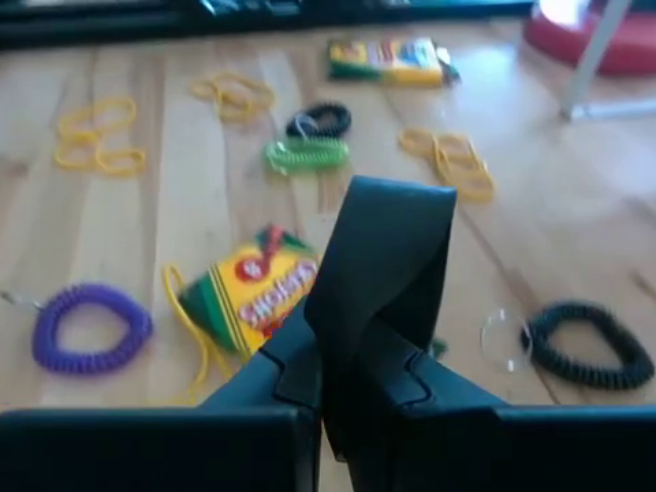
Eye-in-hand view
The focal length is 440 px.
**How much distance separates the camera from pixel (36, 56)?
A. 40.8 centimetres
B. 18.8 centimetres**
A.

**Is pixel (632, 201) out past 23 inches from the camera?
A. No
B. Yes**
A.

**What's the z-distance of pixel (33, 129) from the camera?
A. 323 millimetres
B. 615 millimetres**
A.

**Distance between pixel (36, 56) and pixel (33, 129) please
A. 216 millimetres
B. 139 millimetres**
B.

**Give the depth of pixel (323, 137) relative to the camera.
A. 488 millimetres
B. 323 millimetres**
B.

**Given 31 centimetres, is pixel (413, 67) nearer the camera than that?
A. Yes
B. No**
B.

